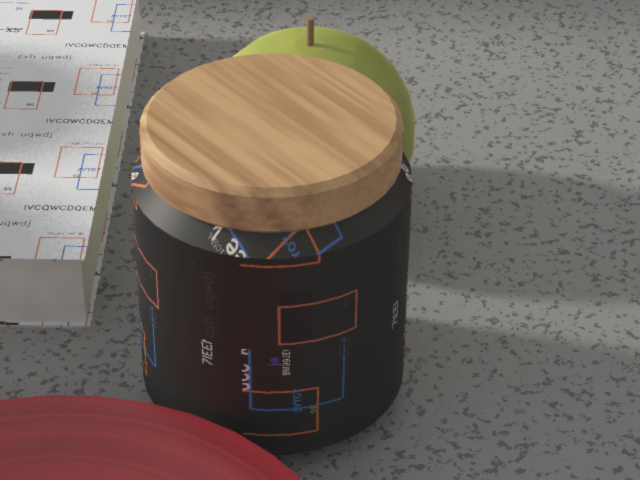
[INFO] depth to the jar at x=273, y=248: 0.499 meters
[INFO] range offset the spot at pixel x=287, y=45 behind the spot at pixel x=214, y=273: 0.109 meters
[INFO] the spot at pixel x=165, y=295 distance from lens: 0.523 meters
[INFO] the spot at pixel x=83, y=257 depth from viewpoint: 0.582 meters
